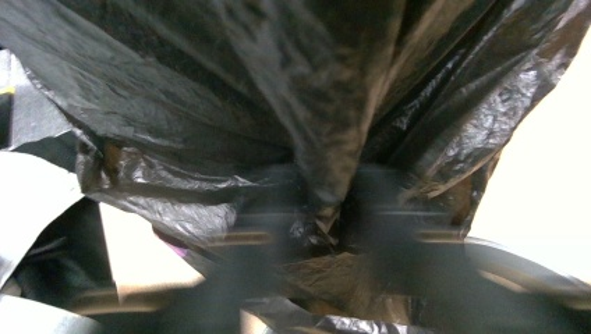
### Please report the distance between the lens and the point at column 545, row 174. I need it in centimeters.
23.6 centimeters

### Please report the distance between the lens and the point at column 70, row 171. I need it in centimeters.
33.9 centimeters

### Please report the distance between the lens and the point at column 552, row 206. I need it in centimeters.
22.3 centimeters

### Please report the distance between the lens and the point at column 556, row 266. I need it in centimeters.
20.2 centimeters

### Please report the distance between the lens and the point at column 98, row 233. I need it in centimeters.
32.4 centimeters

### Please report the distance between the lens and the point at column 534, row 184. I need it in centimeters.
23.3 centimeters

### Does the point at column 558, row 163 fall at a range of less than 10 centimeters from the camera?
Nope

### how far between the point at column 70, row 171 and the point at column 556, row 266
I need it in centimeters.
45.4 centimeters

